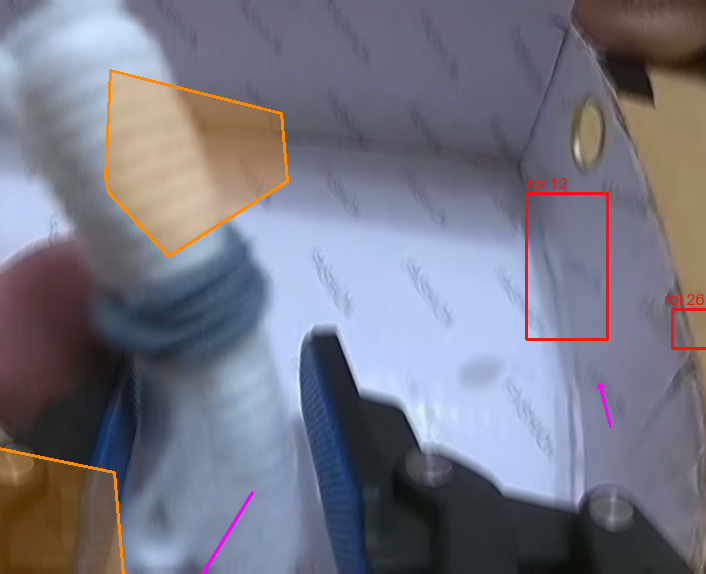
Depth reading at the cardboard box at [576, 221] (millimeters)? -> The cardboard box at [576, 221] sits 159 mm from the camera.
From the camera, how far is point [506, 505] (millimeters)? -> The depth at point [506, 505] is 77 mm.
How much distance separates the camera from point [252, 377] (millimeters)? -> The camera is separated from point [252, 377] by 94 mm.
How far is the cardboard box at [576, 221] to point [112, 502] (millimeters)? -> The distance separating the cardboard box at [576, 221] and point [112, 502] is roughly 132 mm.
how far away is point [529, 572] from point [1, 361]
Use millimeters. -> The segment joining point [1, 361] and point [529, 572] has a length of 96 mm.
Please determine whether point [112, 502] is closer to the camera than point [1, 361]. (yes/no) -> Yes
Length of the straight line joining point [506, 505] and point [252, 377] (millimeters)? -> From point [506, 505] to point [252, 377] it is 43 mm.
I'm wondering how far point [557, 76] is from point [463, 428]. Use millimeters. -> From point [463, 428] to point [557, 76] it is 104 mm.
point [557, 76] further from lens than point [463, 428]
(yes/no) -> Yes
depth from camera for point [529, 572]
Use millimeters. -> The depth at point [529, 572] is 74 mm.
